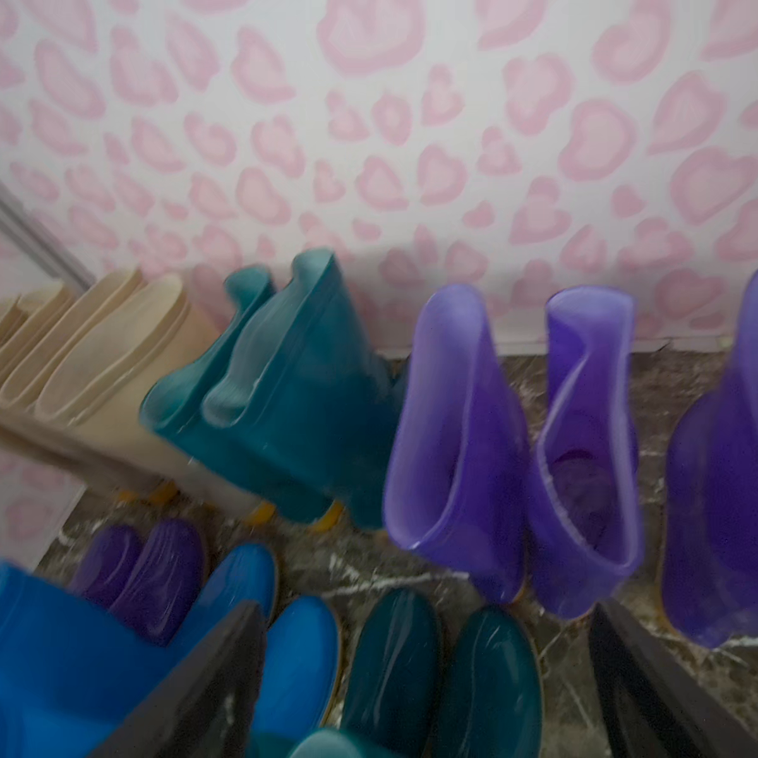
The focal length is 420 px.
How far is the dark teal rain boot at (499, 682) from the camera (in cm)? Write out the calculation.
True size ≈ 7.9 cm
Opposite edges: (445, 682), (540, 682)
Size in the image = 540 − 445 = 95 px
Distance = focal length × true size / size in the image = 420 × 7.9 / 95 = 34.9 cm
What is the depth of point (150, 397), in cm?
31.0
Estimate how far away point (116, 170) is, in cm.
54.3
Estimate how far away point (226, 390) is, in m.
0.290
